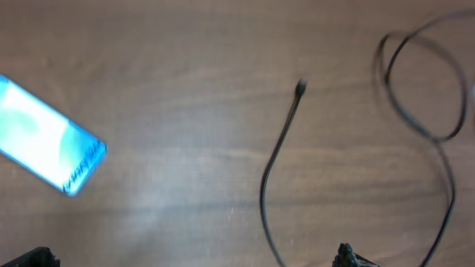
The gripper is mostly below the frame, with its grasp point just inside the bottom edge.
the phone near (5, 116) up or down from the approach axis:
down
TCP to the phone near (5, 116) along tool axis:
0.26 m
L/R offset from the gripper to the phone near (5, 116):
0.23 m left
